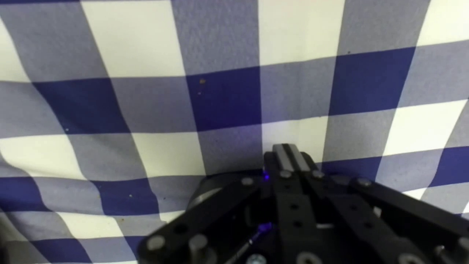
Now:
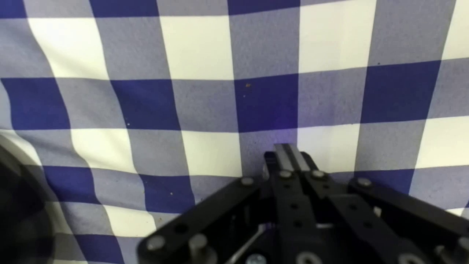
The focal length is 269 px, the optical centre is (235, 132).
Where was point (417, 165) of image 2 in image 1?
[384, 153]
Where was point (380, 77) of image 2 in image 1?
[350, 67]
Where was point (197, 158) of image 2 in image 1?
[154, 160]
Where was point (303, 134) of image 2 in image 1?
[268, 129]
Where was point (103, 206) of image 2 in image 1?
[56, 213]
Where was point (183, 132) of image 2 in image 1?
[133, 134]
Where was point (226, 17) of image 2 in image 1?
[167, 1]
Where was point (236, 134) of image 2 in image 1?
[195, 133]
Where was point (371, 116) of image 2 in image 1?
[341, 108]
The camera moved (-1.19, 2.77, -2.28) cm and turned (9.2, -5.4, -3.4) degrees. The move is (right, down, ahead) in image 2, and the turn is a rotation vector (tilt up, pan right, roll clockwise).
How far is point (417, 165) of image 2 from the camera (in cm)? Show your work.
In image 1: (384, 153)
Lens distortion: small
Without the rotation = (384, 153) rotated by (-9.2, 5.4, 3.4) degrees = (421, 211)
Disparity in y = 211 − 165 = 46 px
Pixels from centre = 211 − 132 = 79 px
Depth = (focal length × move down − pixels from centre × move ahead) / disparity = (269 × 2.77 − 79 × (-2.28)) / 46 = (745.13 − (-180.12)) / 46 = 925.25 / 46 = 20.1 cm
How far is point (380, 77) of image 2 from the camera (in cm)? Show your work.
In image 1: (350, 67)
Lens distortion: small
Without the rotation = (350, 67) rotated by (-9.2, 5.4, 3.4) degrees = (381, 117)
Disparity in y = 117 − 77 = 40 px
Pixels from centre = 117 − 132 = -15 px
Depth = (focal length × move down − pixels from centre × move ahead) / disparity = (269 × 2.77 − (-15) × (-2.28)) / 40 = (745.13 − 34.2) / 40 = 710.93 / 40 = 17.8 cm
